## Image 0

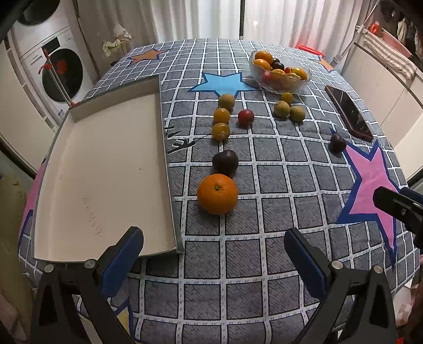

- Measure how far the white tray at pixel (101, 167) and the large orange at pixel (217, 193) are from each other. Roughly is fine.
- 17cm
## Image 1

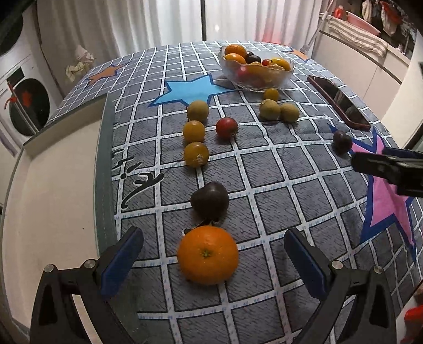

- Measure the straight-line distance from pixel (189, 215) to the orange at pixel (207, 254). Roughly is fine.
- 5cm
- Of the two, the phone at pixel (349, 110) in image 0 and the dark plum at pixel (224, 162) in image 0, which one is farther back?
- the phone
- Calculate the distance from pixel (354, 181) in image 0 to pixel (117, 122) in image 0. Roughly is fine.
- 38cm
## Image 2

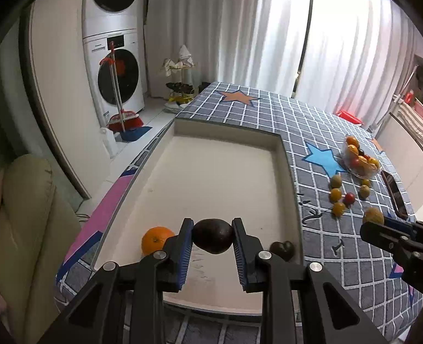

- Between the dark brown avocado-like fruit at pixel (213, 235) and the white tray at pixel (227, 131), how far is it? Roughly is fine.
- 24cm
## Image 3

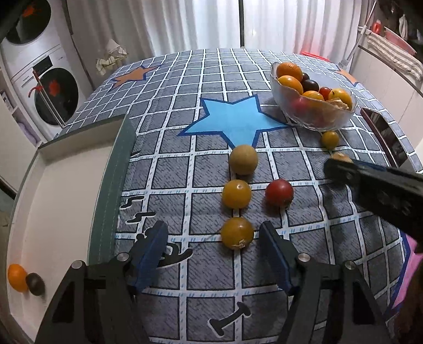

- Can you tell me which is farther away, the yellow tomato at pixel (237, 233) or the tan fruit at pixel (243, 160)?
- the tan fruit
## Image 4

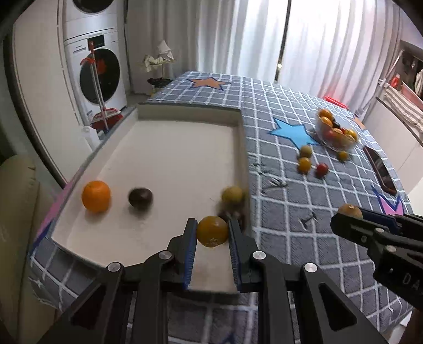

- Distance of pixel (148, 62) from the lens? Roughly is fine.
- 116cm
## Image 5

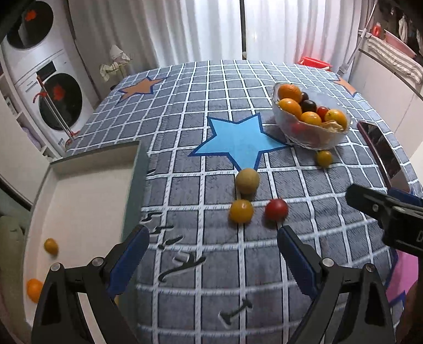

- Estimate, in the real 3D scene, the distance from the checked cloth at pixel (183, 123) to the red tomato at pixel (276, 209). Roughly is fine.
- 19cm
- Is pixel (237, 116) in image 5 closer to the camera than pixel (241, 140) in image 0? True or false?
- false
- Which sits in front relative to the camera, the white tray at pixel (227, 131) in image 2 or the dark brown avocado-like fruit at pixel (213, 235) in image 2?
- the dark brown avocado-like fruit
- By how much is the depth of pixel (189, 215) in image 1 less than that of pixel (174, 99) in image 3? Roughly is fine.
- 11cm
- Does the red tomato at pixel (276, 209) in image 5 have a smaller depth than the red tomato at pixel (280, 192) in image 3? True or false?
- false
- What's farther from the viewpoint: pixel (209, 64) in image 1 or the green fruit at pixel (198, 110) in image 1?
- pixel (209, 64) in image 1
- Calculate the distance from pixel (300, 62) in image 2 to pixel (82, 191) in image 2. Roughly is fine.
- 196cm
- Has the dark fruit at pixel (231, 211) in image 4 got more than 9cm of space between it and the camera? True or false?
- true
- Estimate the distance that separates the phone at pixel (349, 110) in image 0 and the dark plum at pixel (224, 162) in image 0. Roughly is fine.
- 32cm
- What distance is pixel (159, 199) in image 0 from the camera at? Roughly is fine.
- 17cm
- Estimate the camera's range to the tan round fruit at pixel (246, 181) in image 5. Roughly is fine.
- 16cm
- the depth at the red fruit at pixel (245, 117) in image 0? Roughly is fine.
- 22cm
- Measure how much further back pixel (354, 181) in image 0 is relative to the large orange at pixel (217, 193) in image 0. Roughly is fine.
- 3cm
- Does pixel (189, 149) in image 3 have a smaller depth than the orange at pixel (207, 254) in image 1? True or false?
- false
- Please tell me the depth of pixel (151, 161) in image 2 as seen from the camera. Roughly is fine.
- 24cm
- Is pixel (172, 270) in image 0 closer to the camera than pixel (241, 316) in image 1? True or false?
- false
